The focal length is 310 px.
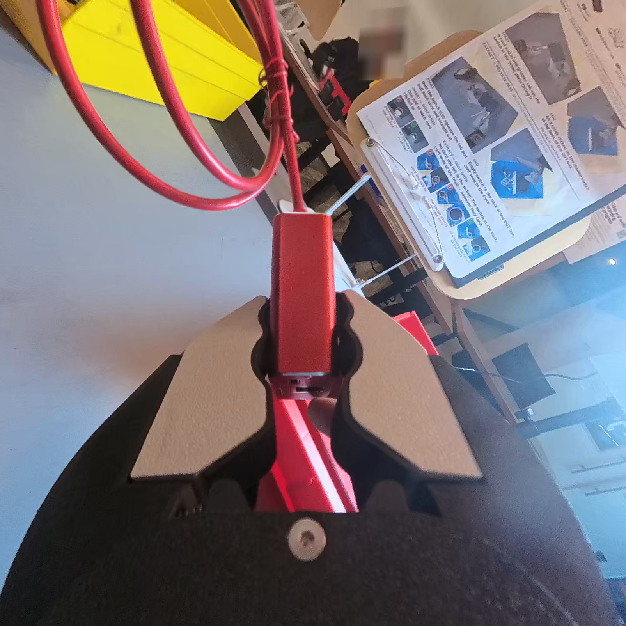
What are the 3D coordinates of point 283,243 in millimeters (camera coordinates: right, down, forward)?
(-11, -26, 116)

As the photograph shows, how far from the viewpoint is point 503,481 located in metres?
0.062

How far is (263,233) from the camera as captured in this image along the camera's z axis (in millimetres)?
419

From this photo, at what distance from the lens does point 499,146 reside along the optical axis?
0.453m

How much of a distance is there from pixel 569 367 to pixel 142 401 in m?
5.218

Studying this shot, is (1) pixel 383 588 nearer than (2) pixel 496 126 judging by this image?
Yes

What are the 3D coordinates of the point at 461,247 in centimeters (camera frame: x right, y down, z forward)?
(21.1, -9.4, 45.6)

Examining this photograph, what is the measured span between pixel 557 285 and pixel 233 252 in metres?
3.890

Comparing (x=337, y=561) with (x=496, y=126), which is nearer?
(x=337, y=561)

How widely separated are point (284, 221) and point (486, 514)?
0.339ft

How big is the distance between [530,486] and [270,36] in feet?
0.489

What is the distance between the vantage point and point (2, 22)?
0.236 metres

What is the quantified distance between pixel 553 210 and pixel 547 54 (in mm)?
217

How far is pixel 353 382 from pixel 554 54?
0.621 meters

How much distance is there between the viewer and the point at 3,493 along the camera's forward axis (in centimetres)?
12.2

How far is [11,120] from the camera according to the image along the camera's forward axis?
20.3 centimetres

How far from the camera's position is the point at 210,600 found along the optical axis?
0.042m

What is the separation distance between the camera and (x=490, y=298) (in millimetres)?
2705

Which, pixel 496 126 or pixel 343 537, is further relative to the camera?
pixel 496 126

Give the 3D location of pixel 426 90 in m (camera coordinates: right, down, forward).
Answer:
(0.159, -0.316, 0.455)

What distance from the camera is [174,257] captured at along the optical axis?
26.2cm
